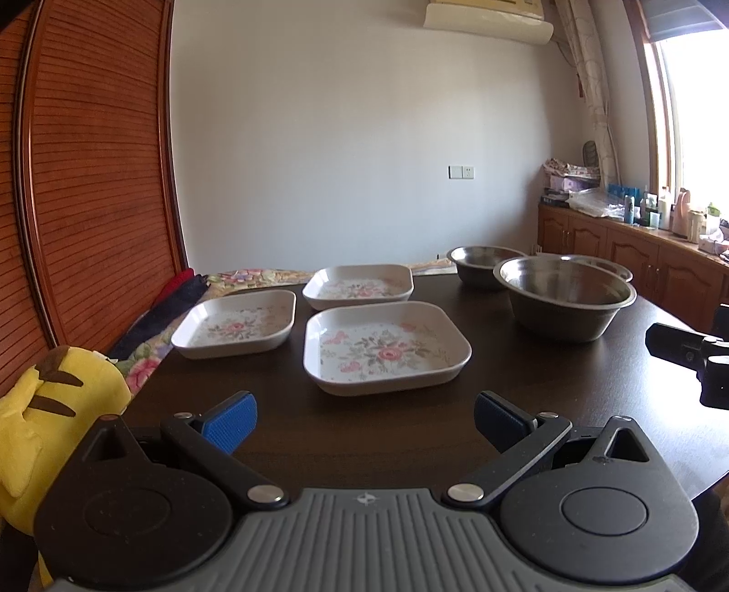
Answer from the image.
[request] distance camera the dark table seen at (282, 437)
Measure in meters. Answer in JSON.
[reply] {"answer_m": 0.24}
[request] Point (307, 267) vs point (124, 102): is the first one farther from the camera? Answer in JSON.
[reply] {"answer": true}
[request] Could you work out the distance between point (253, 191) and point (162, 213)? Measure in meters. Answer in JSON.
[reply] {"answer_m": 1.05}
[request] Okay, how far behind point (606, 243) does point (253, 191) sit? Measure in meters. Answer in JSON.
[reply] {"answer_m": 0.59}
[request] Let me know the depth of point (185, 221). Measure in meters. Answer in JSON.
[reply] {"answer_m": 2.10}
[request] Less than 0.06 metres from the camera: is that where point (280, 578) is? Answer in JSON.
[reply] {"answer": true}
